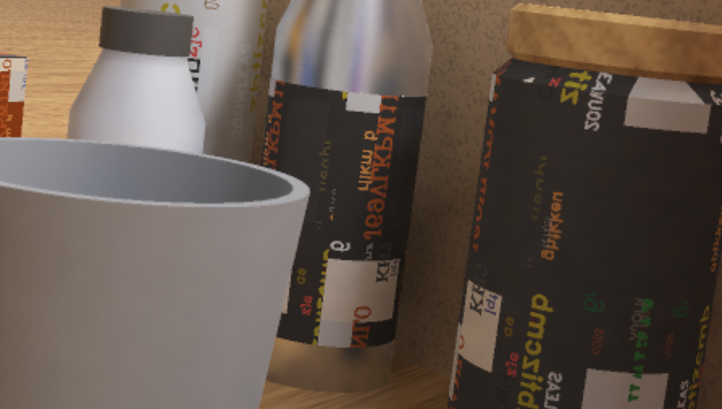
Of the jar @ (595, 252) and the bottle @ (349, 138), the one nearer the lens is the jar.
The spot at pixel (322, 286) appears at a camera distance of 445 millimeters.
The distance between the lens and the spot at pixel (451, 81) is 482 millimeters.
The estimated distance from the spot at pixel (451, 81) to the bottle @ (349, 138) is 60 millimeters.
For the spot at pixel (109, 78) versus the spot at pixel (86, 34), closer to the camera is the spot at pixel (109, 78).
The distance from the camera to the spot at pixel (567, 372) is 371 millimeters.
Comparing the spot at pixel (498, 193) with the spot at pixel (89, 37), the nearer to the camera is the spot at pixel (498, 193).
